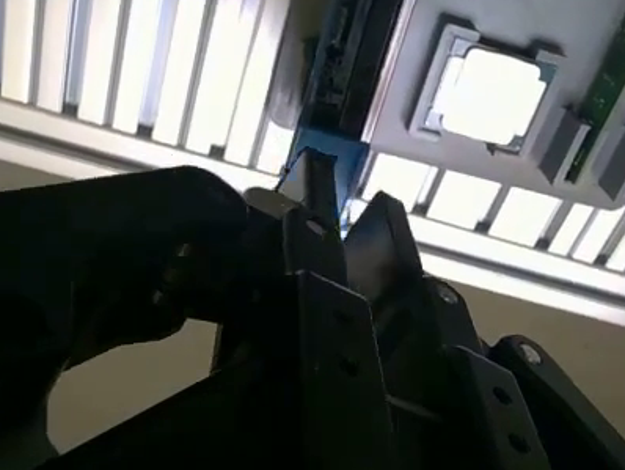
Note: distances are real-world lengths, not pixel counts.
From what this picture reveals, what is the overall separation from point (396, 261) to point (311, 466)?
68 millimetres

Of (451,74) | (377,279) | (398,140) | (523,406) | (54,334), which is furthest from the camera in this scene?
(398,140)

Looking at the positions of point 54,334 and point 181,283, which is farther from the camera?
point 181,283

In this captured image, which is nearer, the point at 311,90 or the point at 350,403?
the point at 350,403

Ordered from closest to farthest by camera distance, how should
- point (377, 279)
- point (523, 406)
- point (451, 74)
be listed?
point (523, 406) → point (377, 279) → point (451, 74)

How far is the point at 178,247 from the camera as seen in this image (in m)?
0.102

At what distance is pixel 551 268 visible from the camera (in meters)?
0.379

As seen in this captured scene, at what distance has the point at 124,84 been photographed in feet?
1.088

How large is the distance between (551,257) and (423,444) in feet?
1.030

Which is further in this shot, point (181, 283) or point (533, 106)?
point (533, 106)

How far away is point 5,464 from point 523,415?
0.221 ft

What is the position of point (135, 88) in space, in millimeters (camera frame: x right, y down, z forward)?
(-94, -78, 332)

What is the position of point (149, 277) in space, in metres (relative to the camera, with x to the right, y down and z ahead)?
(-0.026, 0.007, 0.101)

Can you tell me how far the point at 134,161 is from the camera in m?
0.358

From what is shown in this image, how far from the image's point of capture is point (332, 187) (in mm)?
151

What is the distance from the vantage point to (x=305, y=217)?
0.388ft

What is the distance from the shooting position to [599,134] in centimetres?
30.0

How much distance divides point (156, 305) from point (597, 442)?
74mm

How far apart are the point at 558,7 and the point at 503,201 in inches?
4.38

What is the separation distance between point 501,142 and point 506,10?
6.5 cm

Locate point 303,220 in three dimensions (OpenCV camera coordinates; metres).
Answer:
(-0.002, -0.003, 0.117)

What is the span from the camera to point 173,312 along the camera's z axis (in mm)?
106

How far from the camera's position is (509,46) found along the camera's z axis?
0.304m
